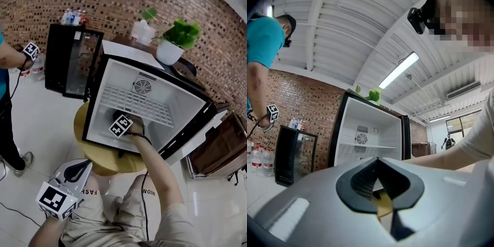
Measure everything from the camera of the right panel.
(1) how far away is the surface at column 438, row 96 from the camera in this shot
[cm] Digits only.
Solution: 221
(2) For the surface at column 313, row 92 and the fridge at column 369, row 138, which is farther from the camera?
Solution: surface at column 313, row 92
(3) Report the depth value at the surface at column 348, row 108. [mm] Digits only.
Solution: 392
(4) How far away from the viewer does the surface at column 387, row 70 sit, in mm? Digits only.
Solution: 1758
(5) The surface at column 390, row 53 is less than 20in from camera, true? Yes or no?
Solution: no
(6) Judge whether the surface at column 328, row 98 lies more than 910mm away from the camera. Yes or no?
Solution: yes
